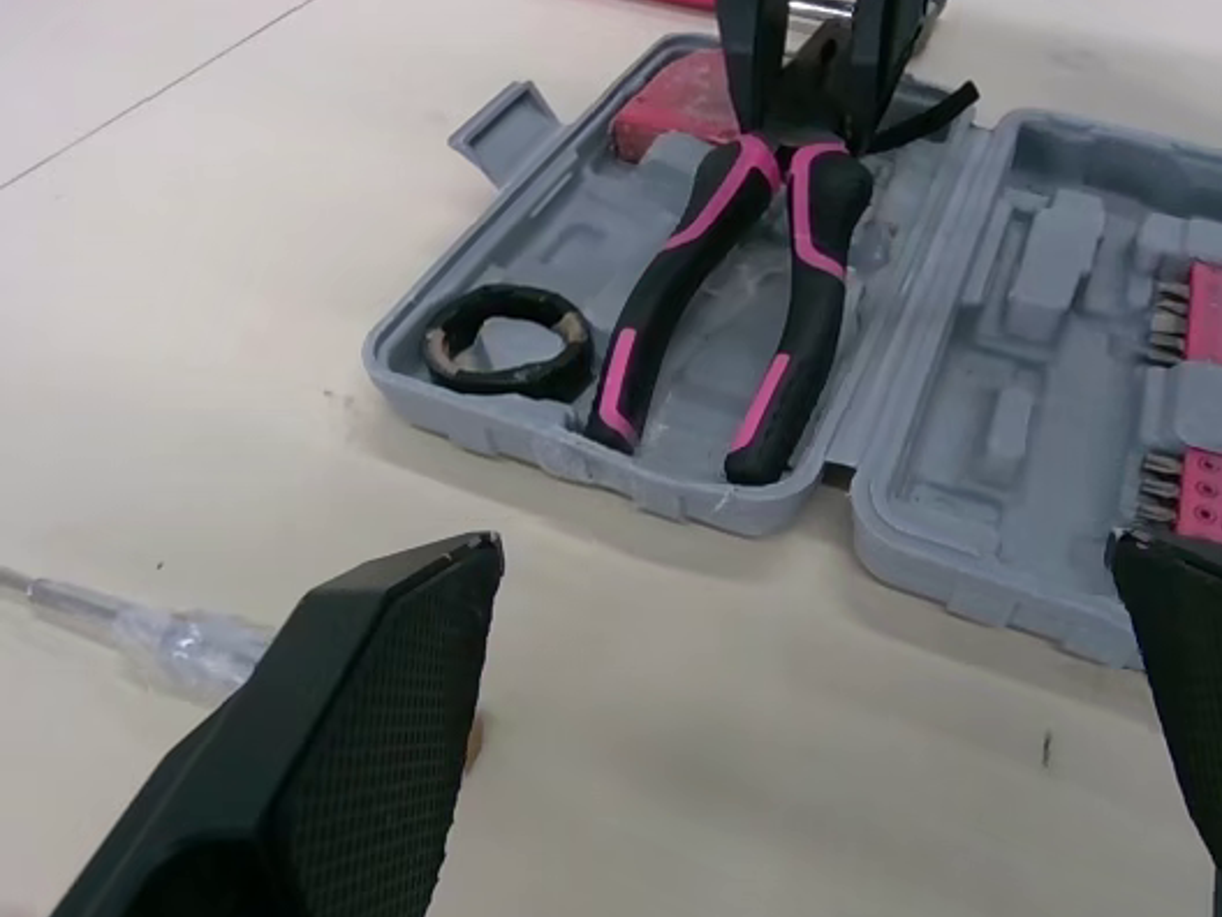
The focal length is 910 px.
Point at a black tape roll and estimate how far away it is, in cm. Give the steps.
Pixel: (558, 378)
Endpoints: (425, 334), (594, 347)
Size in the image = √((594 − 425)² + (347 − 334)²) = 169 px
True size ≈ 4.3 cm
Distance = focal length × true size ÷ size in the image = 910 × 4.3 ÷ 169 = 23.2 cm
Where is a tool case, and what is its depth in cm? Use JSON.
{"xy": [996, 408], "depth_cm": 22.8}
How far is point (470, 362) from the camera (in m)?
0.236
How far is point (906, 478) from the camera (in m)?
0.212
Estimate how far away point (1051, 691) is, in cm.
18.8
